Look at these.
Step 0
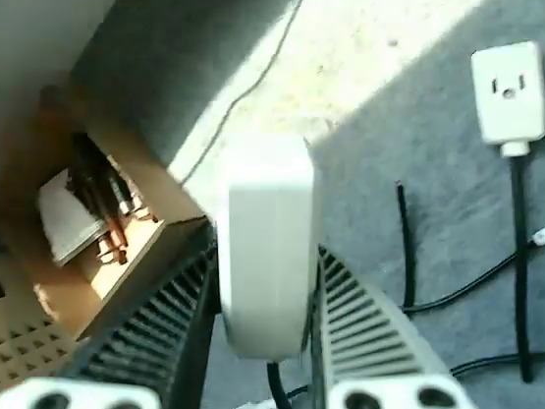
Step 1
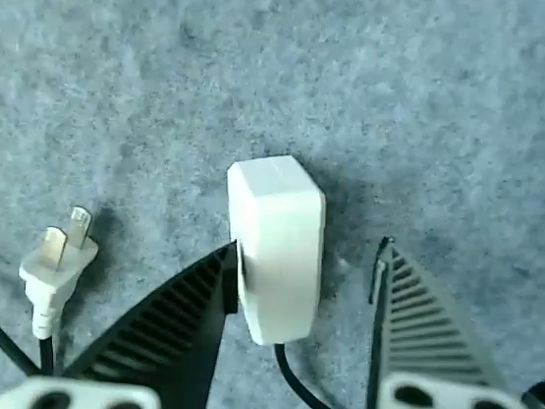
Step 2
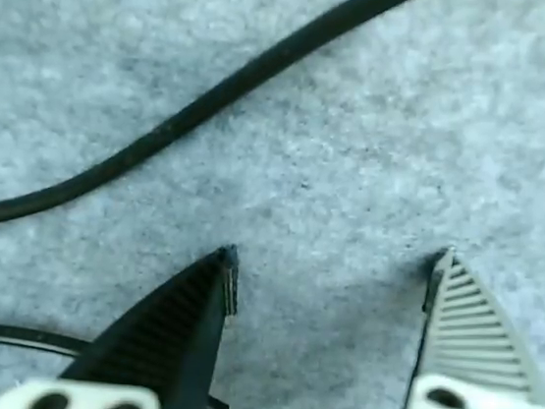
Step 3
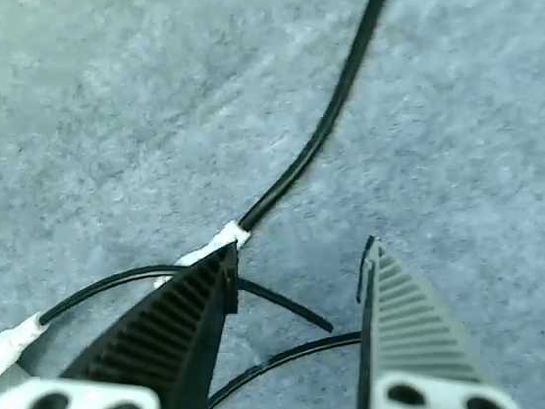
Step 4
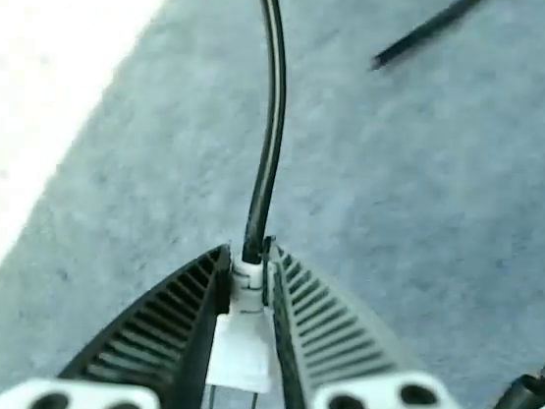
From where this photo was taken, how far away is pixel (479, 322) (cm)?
Roughly 24.6 centimeters.
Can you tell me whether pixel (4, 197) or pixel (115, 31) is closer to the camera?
Pixel (115, 31).
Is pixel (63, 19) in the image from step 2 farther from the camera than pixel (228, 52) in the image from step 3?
No.
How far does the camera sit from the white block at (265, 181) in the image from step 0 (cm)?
Roughly 9.5 centimeters.
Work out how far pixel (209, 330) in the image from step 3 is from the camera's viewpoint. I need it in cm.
Roughly 10.6 centimeters.
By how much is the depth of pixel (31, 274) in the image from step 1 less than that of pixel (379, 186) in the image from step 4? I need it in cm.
9.0 centimeters.
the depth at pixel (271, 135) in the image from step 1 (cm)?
Roughly 13.3 centimeters.
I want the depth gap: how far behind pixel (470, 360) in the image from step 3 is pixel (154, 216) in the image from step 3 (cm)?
Roughly 8.4 centimeters.
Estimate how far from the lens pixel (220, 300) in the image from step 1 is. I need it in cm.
Roughly 11.5 centimeters.
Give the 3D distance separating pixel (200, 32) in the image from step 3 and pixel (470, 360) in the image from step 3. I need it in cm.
Roughly 11.9 centimeters.
